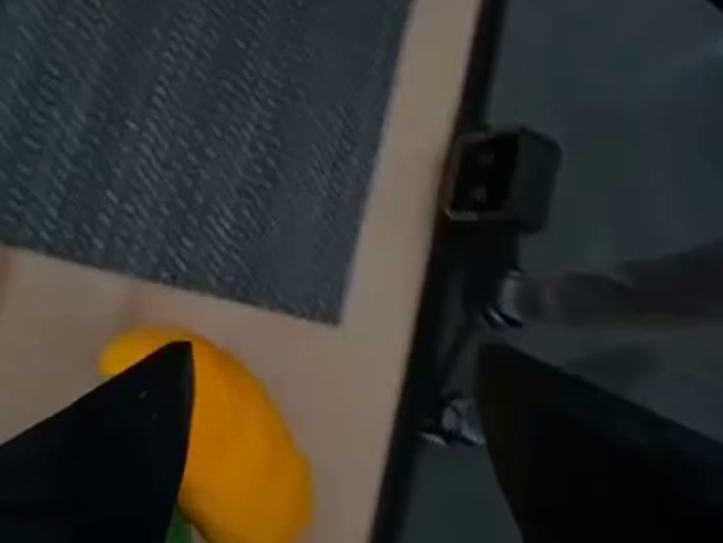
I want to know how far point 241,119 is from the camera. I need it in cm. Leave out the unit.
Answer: 28.0
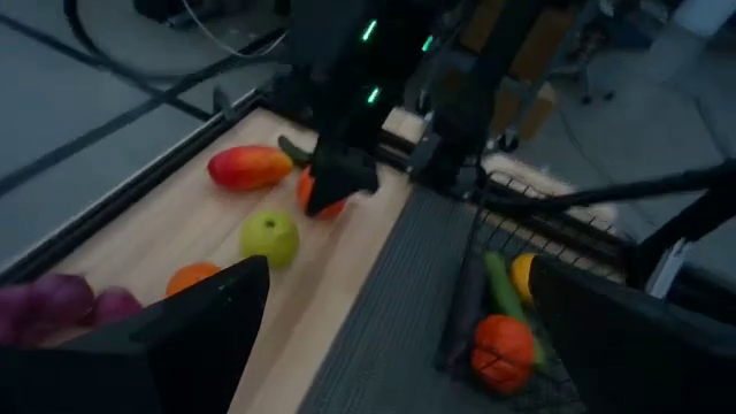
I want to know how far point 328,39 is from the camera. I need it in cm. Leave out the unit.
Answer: 25.2
